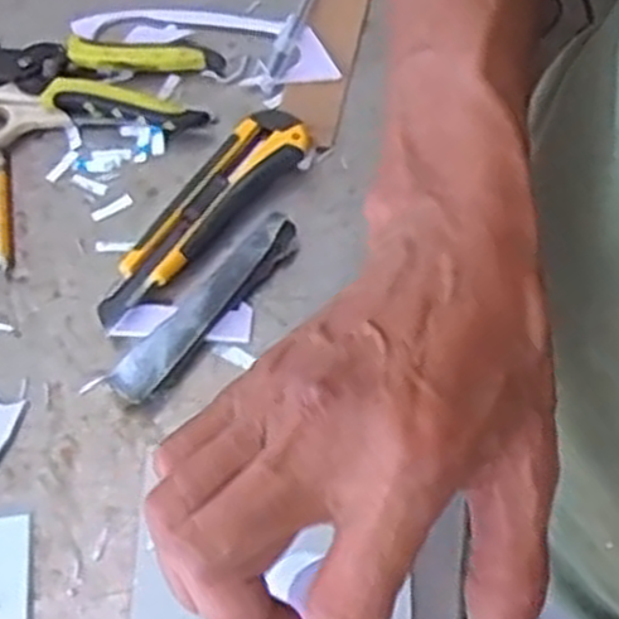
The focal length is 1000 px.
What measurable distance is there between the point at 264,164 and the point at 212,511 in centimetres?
36.4

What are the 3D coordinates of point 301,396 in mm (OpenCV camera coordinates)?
(-2, 23, 268)

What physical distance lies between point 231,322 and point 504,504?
1.002ft

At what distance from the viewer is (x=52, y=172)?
0.621 m

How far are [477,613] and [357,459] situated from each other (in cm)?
6.1

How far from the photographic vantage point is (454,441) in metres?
0.255

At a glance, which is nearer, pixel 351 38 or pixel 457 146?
pixel 457 146

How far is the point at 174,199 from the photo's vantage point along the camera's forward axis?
60.1cm

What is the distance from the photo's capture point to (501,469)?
11.11 inches

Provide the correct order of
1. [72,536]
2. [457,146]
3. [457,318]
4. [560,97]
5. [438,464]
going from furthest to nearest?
[72,536]
[560,97]
[457,146]
[457,318]
[438,464]

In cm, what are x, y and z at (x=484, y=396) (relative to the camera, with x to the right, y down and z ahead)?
(4.7, 2.3, 27.0)

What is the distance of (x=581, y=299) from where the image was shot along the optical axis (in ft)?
1.078

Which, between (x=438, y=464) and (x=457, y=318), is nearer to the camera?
(x=438, y=464)

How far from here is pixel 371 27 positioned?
650 millimetres

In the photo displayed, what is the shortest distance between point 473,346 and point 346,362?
0.119 feet

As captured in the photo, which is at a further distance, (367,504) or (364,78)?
(364,78)

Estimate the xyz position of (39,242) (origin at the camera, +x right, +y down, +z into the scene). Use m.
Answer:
(-0.160, -0.040, 0.602)

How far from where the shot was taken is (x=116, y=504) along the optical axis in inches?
20.70

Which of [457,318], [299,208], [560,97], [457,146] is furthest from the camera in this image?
[299,208]

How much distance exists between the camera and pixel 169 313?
22.49 inches

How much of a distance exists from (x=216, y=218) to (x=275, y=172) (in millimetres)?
47

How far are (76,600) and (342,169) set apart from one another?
0.286 m

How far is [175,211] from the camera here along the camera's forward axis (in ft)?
1.925
